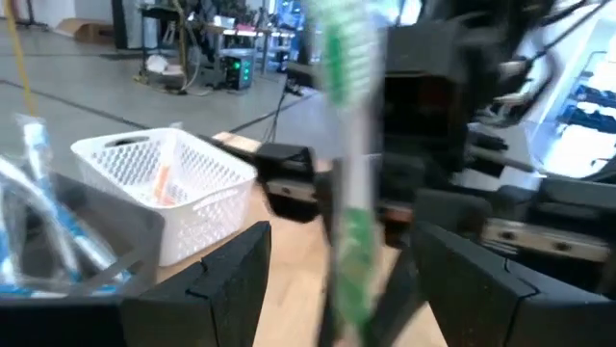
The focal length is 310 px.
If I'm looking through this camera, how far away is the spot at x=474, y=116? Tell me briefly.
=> 15 cm, roughly.
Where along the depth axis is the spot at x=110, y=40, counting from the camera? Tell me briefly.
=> About 545 cm.
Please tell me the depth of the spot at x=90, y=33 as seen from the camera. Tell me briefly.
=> Roughly 527 cm from the viewpoint.
